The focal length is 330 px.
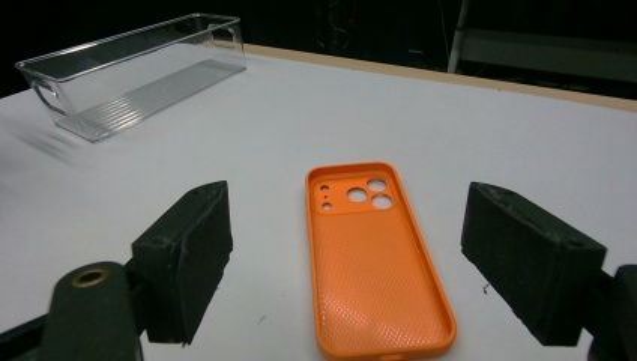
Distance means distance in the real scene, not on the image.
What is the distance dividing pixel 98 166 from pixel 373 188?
0.267 meters

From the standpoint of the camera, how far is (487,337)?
0.576 feet

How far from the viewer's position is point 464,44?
153.6cm

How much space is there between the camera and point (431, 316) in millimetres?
184

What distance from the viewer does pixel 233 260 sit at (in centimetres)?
22.3

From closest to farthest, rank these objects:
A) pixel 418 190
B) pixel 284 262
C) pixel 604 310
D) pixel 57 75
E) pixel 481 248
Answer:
pixel 604 310
pixel 481 248
pixel 284 262
pixel 418 190
pixel 57 75

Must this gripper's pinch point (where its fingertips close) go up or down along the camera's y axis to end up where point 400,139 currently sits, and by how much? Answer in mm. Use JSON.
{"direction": "up", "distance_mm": 48}

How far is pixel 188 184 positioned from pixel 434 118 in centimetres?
26.7

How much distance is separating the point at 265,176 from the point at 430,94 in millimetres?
246

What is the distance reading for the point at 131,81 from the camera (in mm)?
365

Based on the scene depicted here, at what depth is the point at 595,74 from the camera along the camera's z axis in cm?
136.0

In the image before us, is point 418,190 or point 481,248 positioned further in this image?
point 418,190

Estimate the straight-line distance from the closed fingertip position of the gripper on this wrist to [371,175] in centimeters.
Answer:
17.1

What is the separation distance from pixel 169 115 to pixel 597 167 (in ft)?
1.466

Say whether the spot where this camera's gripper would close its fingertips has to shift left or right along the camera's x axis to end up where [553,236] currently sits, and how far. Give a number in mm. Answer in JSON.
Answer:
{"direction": "right", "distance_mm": 39}

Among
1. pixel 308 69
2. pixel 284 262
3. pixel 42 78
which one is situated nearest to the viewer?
pixel 284 262

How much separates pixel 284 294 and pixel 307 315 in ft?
0.066

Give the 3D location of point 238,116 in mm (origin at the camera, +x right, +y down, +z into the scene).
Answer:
(-95, -75, 389)

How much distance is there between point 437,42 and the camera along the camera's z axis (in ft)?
5.864

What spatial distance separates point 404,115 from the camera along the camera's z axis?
372mm

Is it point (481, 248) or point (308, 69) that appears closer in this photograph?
point (481, 248)

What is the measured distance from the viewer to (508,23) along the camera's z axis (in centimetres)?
153.0

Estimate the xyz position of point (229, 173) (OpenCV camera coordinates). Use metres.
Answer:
(-0.082, -0.006, 0.301)

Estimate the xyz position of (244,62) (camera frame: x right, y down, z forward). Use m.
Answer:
(-0.115, -0.182, 0.506)

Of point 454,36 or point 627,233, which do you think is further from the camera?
point 454,36

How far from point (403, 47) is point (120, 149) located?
5.629 feet

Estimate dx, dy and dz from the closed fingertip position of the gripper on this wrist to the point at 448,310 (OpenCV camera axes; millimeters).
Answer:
(62, 65, 64)
